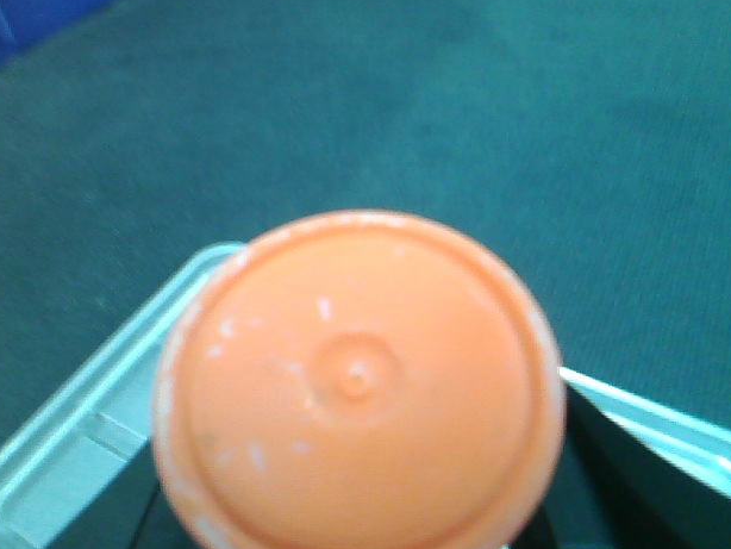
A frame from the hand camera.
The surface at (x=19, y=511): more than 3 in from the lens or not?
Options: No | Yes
Yes

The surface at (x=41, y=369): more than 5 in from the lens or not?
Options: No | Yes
Yes

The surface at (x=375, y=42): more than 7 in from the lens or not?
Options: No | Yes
Yes

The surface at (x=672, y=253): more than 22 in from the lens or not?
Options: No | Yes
No

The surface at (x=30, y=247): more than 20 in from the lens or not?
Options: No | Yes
No

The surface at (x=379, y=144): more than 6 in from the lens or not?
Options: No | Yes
Yes

